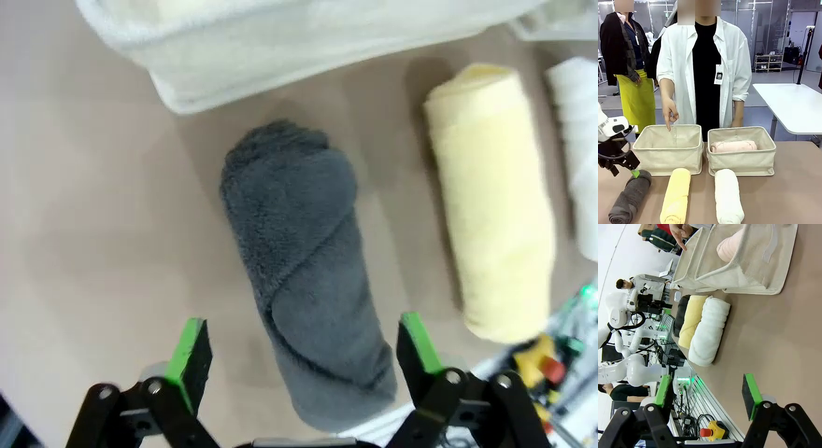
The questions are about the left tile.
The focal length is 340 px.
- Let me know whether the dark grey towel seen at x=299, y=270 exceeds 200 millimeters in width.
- nope
